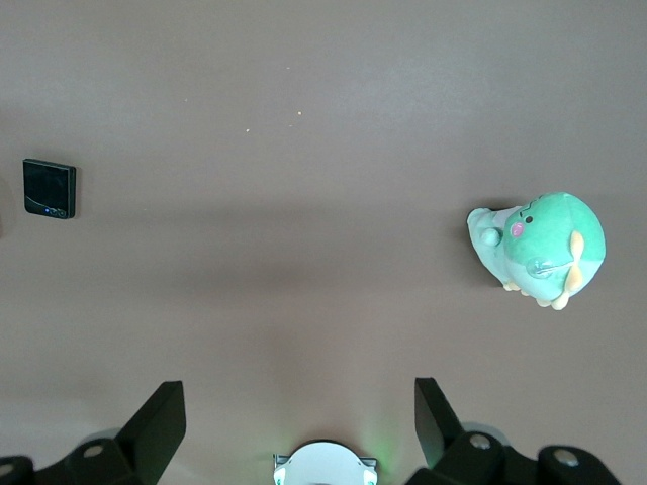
end effector move to the plush toy (L/R, U/D, F/B): Right: 0.249 metres / up: 0.026 metres / forward: 0.262 metres
